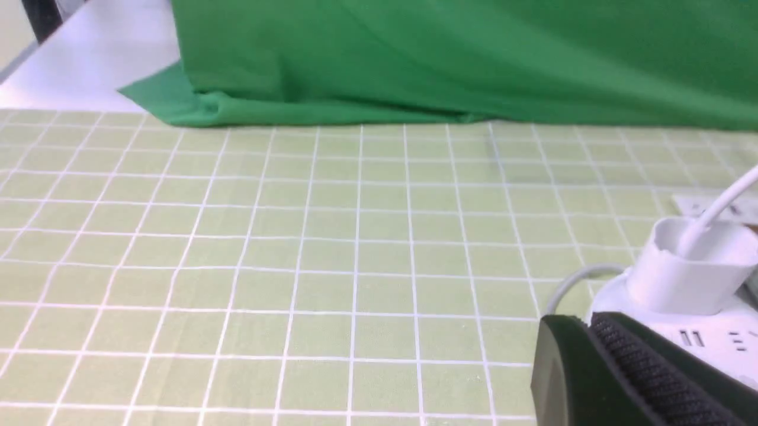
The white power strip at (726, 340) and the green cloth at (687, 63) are 32.1 centimetres apart.
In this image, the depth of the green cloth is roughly 55.7 centimetres.
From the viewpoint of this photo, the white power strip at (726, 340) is 36.7 centimetres away.
